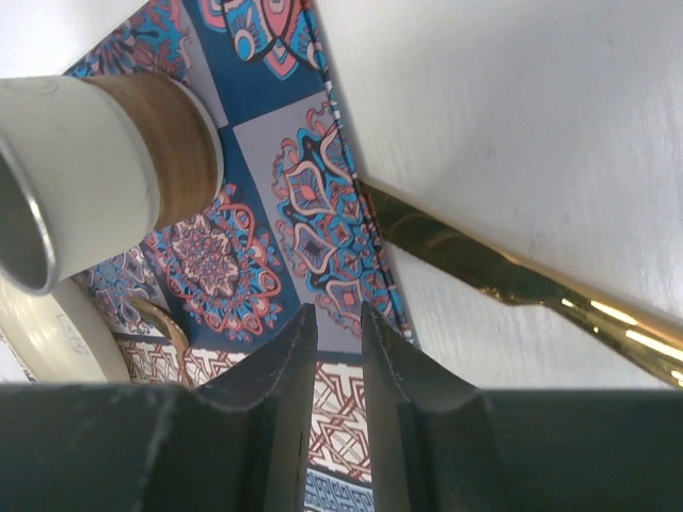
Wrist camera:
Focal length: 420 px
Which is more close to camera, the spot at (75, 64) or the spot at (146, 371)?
The spot at (75, 64) is nearer.

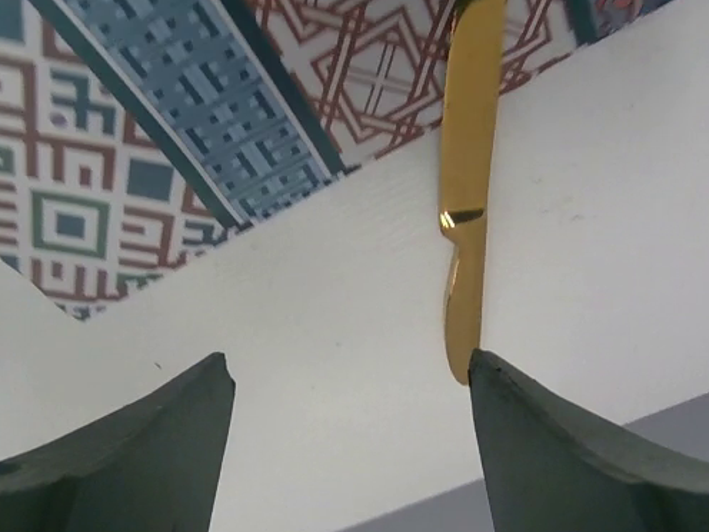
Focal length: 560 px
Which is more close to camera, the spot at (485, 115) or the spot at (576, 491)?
The spot at (576, 491) is nearer.

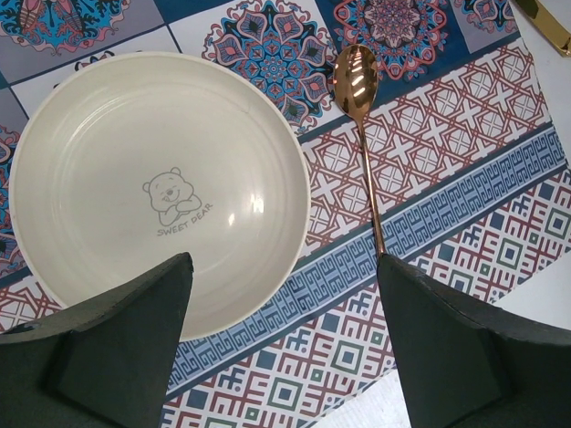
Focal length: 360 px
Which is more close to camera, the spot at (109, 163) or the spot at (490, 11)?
The spot at (109, 163) is nearer.

